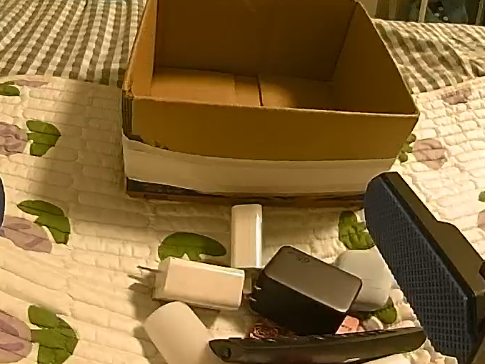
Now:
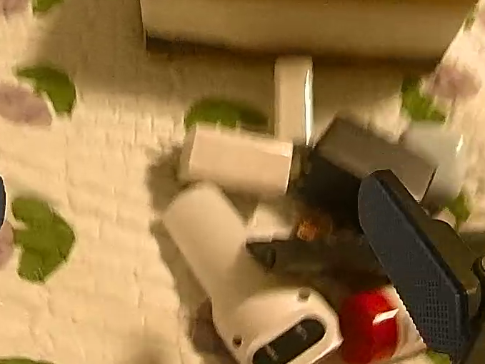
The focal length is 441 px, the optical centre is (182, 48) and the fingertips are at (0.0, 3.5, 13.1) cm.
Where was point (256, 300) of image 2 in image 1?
out of view
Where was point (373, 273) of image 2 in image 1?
[310, 361]
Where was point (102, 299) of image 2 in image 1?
out of view
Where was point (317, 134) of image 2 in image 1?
[266, 260]
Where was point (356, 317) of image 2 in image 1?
out of view
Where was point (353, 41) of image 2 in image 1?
[297, 188]
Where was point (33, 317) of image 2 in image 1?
out of view
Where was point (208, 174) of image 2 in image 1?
[178, 295]
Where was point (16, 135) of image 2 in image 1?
[24, 258]
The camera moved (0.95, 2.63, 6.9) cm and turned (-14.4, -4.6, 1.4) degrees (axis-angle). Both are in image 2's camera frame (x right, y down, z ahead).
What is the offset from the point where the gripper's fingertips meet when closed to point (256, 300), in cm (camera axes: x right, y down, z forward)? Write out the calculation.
Match in image 1: out of view, so can't triangulate
Estimated depth: about 15.1 cm
Right of the camera: about 2.9 cm
Down from the camera: about 9.9 cm
Offset = (right, down, depth) - fingertips = (2.9, 9.9, 15.1) - (0.0, 3.5, 13.1) = (2.9, 6.4, 2.0) cm
Between the fingers? no
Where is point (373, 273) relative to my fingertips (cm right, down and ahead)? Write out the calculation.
Match in image 1: (310, 361)
Lens distortion: too large to triangulate
Estimated depth: about 16.6 cm
Right of the camera: about 8.6 cm
Down from the camera: about 10.1 cm
Offset = (right, down, depth) - fingertips = (8.6, 10.1, 16.6) - (0.0, 3.5, 13.1) = (8.6, 6.6, 3.5) cm
Between the fingers? no
